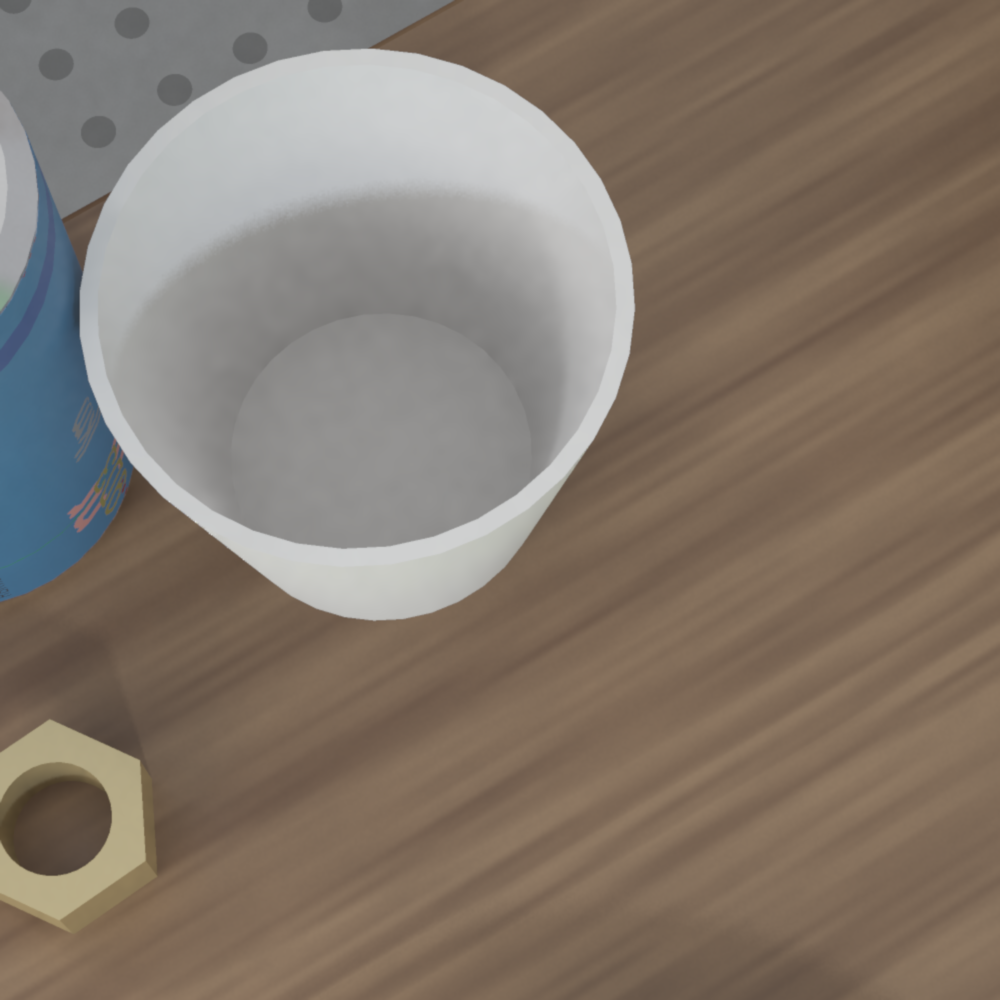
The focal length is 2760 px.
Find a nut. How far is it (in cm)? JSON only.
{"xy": [124, 842], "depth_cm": 49.9}
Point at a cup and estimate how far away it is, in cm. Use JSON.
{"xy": [359, 323], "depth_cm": 54.2}
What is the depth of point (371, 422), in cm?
53.6
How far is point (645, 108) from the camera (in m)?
0.560
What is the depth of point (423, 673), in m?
0.525
